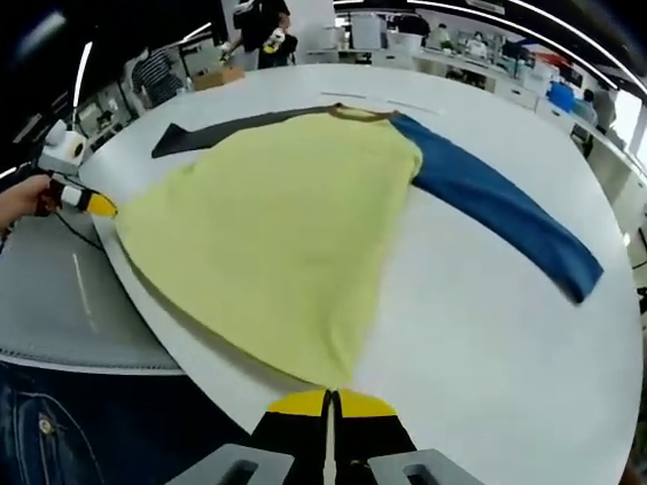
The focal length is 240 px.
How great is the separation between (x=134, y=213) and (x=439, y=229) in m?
0.393

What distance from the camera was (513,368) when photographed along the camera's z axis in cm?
11.5

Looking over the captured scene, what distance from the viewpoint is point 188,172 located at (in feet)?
1.065

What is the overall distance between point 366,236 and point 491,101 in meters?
0.794

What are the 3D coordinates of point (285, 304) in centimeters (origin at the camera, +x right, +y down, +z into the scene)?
(-2.7, 4.4, 16.7)

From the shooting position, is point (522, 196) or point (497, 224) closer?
point (497, 224)

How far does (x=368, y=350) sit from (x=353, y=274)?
0.188 feet

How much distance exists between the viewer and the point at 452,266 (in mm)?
177

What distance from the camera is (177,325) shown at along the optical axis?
0.545 ft

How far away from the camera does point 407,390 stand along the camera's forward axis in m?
0.121

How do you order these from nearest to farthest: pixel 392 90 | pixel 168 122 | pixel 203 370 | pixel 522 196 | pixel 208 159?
pixel 203 370
pixel 522 196
pixel 208 159
pixel 392 90
pixel 168 122

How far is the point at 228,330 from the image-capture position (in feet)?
0.517

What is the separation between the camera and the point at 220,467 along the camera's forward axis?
0.130ft

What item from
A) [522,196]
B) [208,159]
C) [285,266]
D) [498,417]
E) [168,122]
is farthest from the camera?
[168,122]

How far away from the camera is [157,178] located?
35.4cm

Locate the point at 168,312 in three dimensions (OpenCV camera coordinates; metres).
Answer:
(-0.137, 0.056, 0.175)

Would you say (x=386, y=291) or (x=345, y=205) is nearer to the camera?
(x=386, y=291)

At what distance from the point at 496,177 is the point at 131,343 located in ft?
1.446

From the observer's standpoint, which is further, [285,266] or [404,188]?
[404,188]

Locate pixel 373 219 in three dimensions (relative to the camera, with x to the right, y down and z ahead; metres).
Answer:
(0.045, -0.021, 0.216)

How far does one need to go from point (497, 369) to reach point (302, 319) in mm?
143

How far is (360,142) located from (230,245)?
22.1 cm

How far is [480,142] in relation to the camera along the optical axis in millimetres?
328
